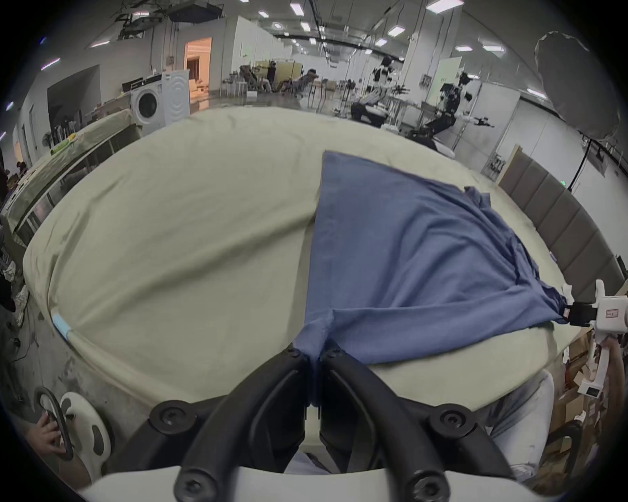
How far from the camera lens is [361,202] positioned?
10.99 inches

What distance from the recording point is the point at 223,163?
32.4cm

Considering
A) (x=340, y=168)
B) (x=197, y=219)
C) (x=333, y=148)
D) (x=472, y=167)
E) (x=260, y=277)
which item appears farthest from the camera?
(x=472, y=167)

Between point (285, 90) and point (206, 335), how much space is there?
23.216ft

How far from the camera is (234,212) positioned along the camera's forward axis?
23.3 cm

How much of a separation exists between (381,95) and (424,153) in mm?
3583

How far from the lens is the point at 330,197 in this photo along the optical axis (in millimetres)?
282

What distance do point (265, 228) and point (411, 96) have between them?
172.84 inches

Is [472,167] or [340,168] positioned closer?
[340,168]

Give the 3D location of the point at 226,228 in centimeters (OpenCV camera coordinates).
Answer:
(-10.2, -2.7, 21.2)

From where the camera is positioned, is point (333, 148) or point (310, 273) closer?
point (310, 273)

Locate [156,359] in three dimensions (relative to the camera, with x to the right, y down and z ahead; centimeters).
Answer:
(-12.8, 8.7, 10.7)

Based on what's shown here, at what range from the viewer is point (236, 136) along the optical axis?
438mm

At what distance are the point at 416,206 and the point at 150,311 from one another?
0.381 m

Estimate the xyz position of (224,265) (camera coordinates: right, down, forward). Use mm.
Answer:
(-88, 14, 179)

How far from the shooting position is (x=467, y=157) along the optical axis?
2.328m

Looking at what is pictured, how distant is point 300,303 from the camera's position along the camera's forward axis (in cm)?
16.9

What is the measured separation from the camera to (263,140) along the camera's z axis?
42.7 centimetres

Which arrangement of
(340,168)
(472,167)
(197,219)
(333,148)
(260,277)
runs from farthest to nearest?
(472,167) → (333,148) → (340,168) → (197,219) → (260,277)

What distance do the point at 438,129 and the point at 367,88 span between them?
203.1 cm

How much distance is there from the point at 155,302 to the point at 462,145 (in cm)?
405.0

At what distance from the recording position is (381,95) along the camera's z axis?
2941 mm
